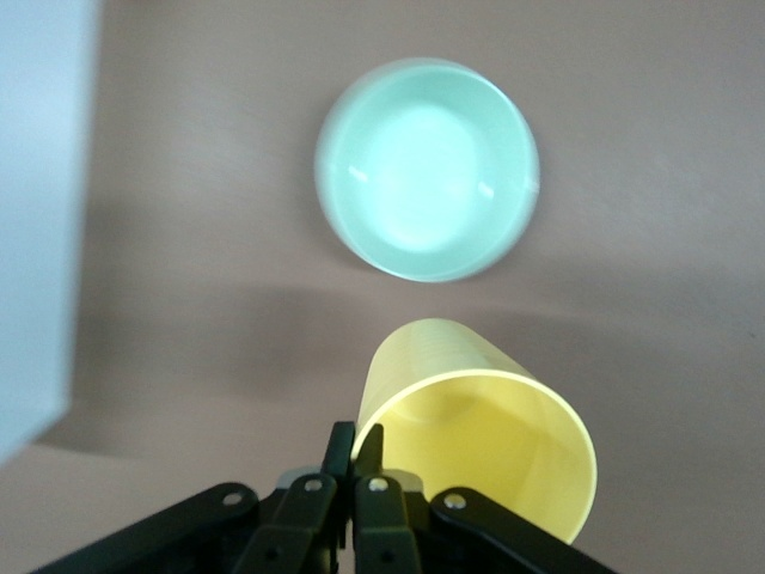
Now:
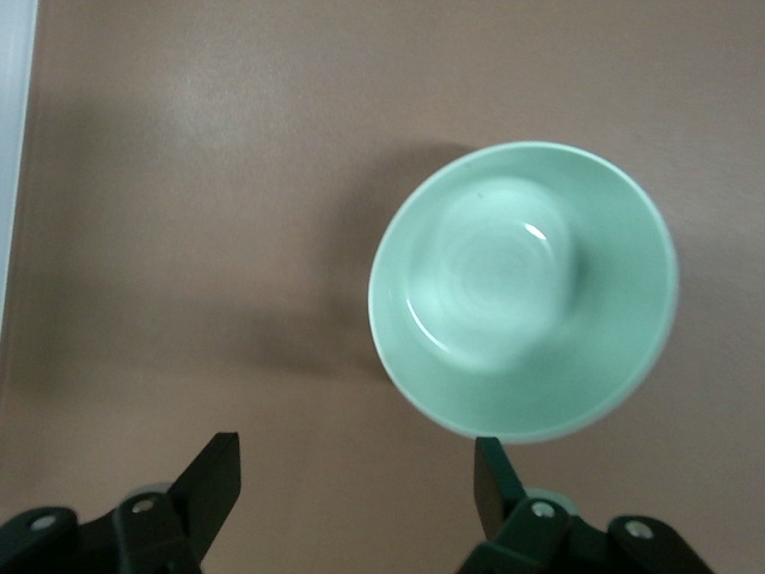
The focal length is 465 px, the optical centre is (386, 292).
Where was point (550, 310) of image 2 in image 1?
[469, 199]
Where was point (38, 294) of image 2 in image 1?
[108, 225]
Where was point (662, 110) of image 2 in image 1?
[528, 48]
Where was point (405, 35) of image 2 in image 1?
[344, 17]
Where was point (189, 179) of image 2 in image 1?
[207, 131]
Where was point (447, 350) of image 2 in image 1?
[398, 236]
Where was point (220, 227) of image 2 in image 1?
[230, 163]
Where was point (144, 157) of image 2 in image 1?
[175, 119]
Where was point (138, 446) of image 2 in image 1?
[182, 335]
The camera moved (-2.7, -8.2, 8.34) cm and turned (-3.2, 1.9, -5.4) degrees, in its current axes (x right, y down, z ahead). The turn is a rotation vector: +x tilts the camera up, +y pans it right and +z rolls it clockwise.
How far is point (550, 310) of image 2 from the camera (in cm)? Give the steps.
Same point in image 1: (469, 199)
Lens distortion: small
With the camera's turn undone = (469, 199) rotated by (3.2, -1.9, 5.4) degrees = (464, 180)
Shift in y = 180 − 310 = -130 px
Pixels from centre = 180 − 292 = -112 px
Depth = (focal length × move down − pixels from centre × move ahead) / shift = (465 × (-8.2) − (-112) × 8.34) / (-130) = (-3813 − (-934.08)) / (-130) = -2878.92 / (-130) = 22.1 cm
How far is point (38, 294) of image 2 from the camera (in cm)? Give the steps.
Same point in image 1: (108, 225)
Lens distortion: small
With the camera's turn undone = (108, 225) rotated by (3.2, -1.9, 5.4) degrees = (92, 169)
Shift in y = 169 − 294 = -125 px
Pixels from centre = 169 − 292 = -123 px
Depth = (focal length × move down − pixels from centre × move ahead) / shift = (465 × (-8.2) − (-123) × 8.34) / (-125) = (-3813 − (-1025.82)) / (-125) = -2787.18 / (-125) = 22.3 cm
